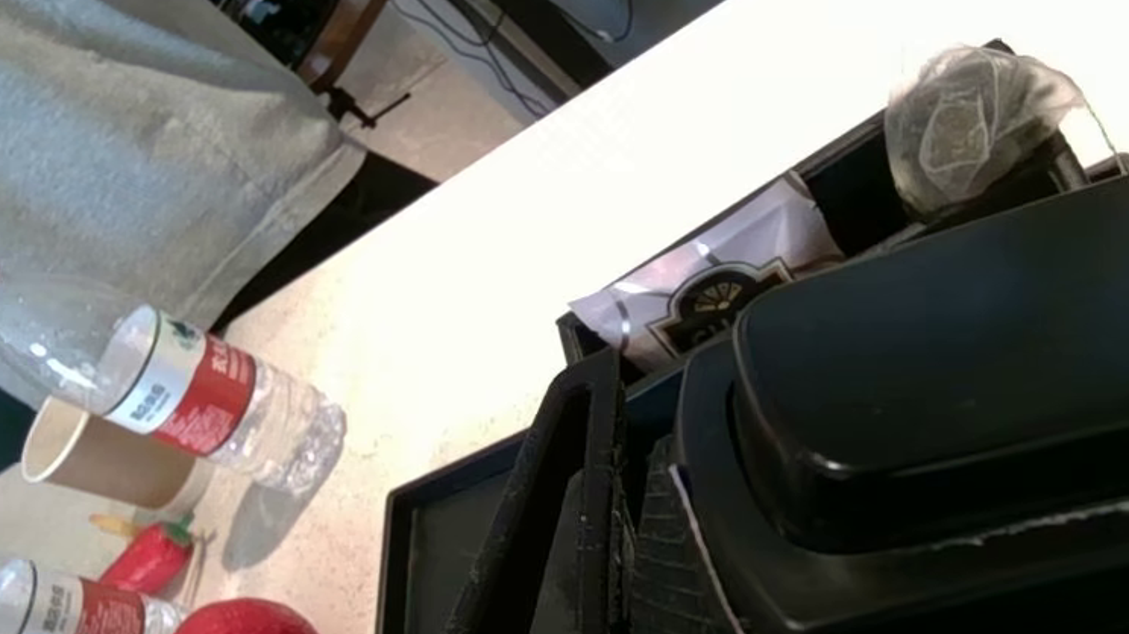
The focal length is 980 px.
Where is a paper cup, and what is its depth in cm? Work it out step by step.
Position in the image: (84, 454)
Edge pixels: (27, 435), (201, 493)
Apparent size = √((201 − 27)² + (493 − 435)²) = 183 px
Physical size ≈ 11.6 cm
Distance = focal length × physical size ÷ apparent size = 980 × 11.6 ÷ 183 = 62.1 cm
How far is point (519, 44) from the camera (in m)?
1.417
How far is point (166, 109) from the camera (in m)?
0.692
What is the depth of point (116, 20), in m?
0.652
